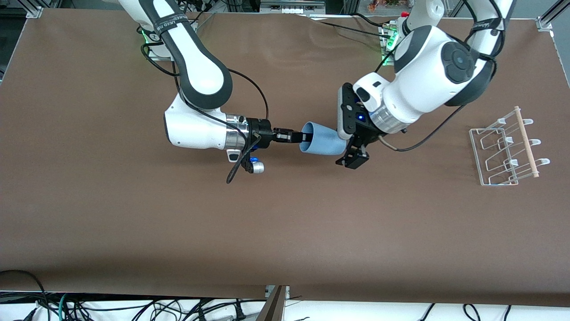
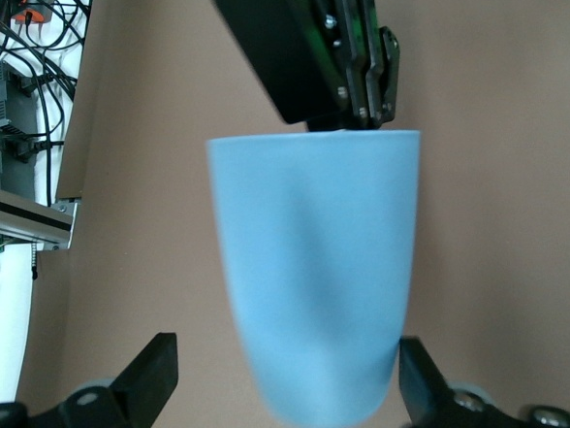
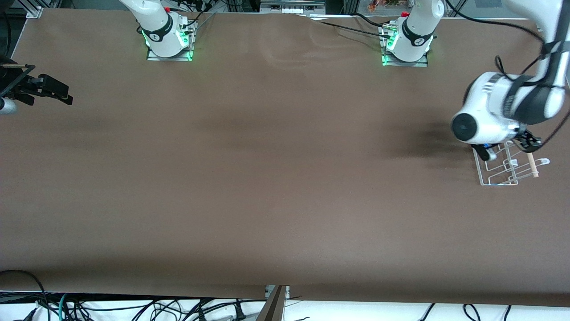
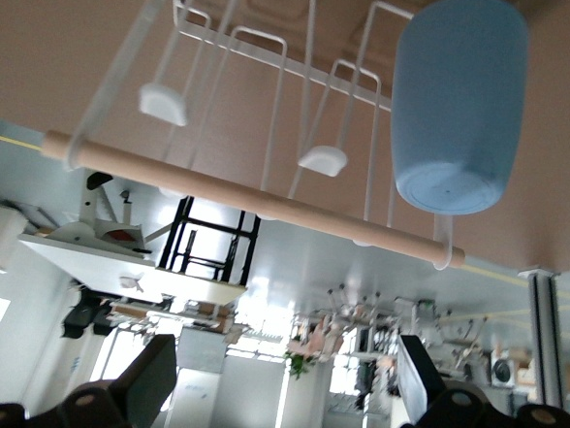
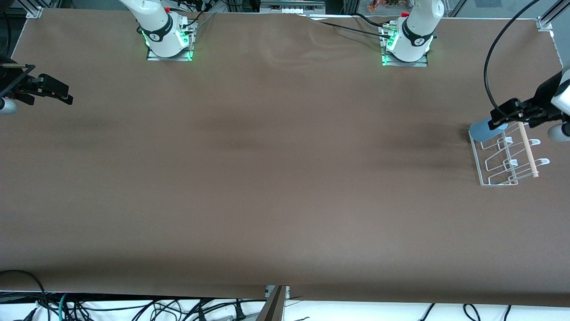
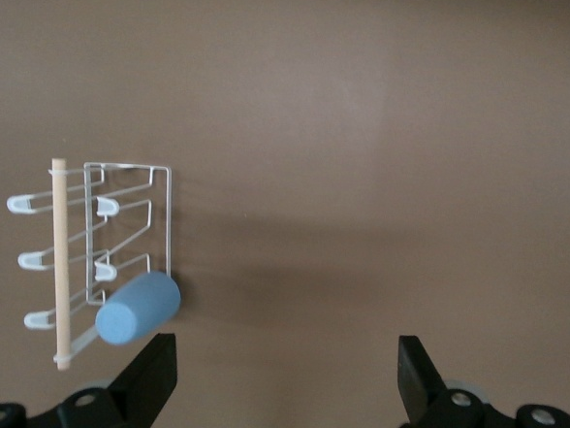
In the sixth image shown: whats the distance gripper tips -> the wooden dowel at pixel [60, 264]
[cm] 39.2 cm
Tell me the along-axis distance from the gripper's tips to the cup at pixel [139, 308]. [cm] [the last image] 30.5 cm
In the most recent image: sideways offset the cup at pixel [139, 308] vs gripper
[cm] left by 21.3 cm
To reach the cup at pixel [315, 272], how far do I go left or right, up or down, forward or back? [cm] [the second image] right by 1.1 cm, up by 3.7 cm, back by 2.1 cm
